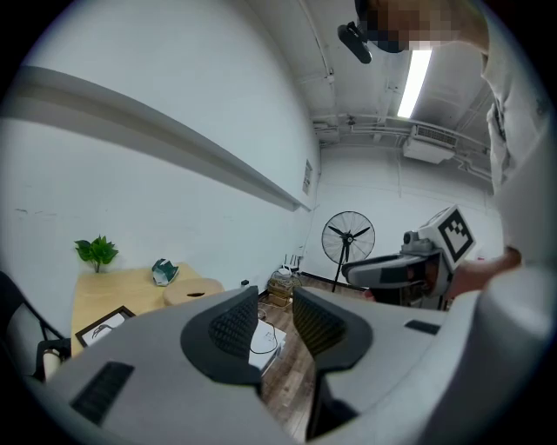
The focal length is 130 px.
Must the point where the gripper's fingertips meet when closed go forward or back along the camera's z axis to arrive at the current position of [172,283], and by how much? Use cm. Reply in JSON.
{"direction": "forward", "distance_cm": 29.5}

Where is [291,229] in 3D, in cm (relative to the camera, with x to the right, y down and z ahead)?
(24.2, 12.9, 233.8)

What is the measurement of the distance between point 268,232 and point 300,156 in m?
1.224

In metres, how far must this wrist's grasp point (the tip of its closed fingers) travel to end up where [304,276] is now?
2.952

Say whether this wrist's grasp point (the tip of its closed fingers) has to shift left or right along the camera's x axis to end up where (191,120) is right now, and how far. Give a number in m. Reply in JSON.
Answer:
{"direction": "left", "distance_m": 0.443}

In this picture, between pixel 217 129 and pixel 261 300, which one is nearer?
pixel 217 129

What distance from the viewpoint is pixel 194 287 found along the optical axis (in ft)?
1.419

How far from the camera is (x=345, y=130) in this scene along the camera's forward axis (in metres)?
2.201

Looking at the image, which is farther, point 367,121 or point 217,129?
point 367,121

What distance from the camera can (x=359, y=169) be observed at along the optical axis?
2527 mm

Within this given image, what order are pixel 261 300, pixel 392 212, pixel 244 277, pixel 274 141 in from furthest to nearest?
pixel 392 212 → pixel 261 300 → pixel 244 277 → pixel 274 141

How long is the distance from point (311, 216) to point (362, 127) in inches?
83.98

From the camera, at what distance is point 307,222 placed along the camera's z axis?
9.276ft

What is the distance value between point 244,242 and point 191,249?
0.543 meters

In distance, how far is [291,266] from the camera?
2.160 metres

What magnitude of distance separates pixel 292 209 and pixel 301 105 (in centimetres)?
169.7

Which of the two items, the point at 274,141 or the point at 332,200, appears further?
the point at 332,200

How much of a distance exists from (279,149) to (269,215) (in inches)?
30.49

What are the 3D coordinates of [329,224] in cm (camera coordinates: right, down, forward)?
(74.8, 2.9, 185.7)

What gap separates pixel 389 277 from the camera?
12.4cm

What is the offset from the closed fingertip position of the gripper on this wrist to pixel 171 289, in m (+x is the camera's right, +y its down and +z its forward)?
(-0.400, 0.195, 0.264)

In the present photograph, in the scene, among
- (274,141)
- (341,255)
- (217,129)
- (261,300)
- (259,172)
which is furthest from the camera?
(341,255)

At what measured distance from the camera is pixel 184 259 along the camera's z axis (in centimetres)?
74.9

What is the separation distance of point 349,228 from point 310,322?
1.995 meters

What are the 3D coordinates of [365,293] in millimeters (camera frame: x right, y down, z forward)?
(151, 123, 187)

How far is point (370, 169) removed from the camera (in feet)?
7.948

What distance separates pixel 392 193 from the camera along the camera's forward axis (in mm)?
2203
